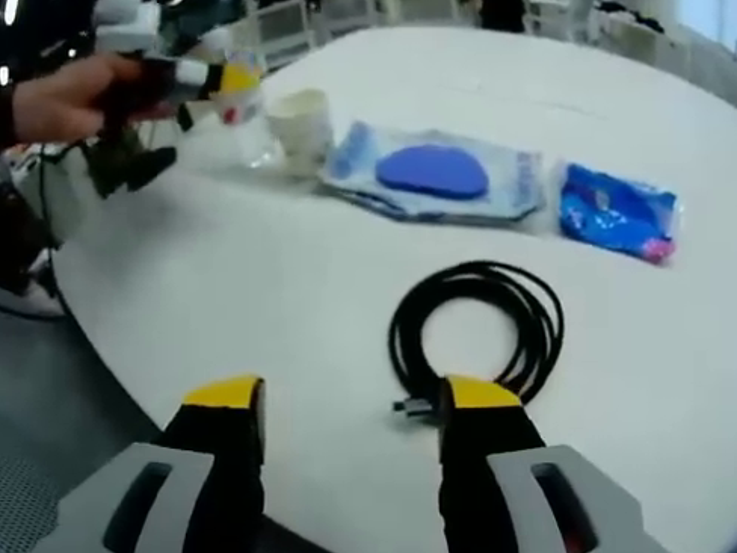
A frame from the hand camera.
Which is farther away in this picture, the spot at pixel (97, 79) or the spot at pixel (508, 109)? The spot at pixel (508, 109).
Where along the depth axis is the spot at pixel (447, 299), counting from the camera? Measure in metres. No need to be exact. ~0.21 m.
At what distance from the camera does the spot at pixel (180, 333) appear? Measure in metres. No need to be exact. ~0.22 m.
Where along the depth axis is the spot at pixel (357, 251), counting from the camera? Measure in metres. No need to be exact. ~0.25 m.
